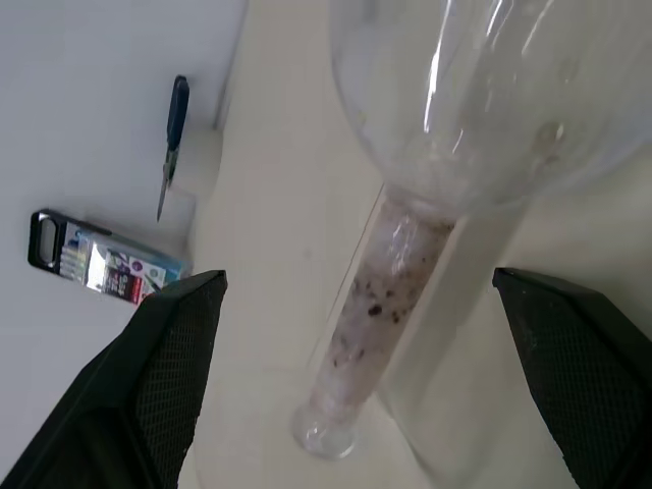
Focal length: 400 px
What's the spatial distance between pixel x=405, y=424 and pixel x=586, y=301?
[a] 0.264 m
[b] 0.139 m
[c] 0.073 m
c
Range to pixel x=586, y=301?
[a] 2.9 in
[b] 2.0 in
a
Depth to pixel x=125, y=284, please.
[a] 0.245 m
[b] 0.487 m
b
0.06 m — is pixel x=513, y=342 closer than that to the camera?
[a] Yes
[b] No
b
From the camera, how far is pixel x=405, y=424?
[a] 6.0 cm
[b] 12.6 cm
b
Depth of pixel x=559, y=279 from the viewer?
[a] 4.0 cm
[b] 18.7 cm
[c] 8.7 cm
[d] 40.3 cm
c
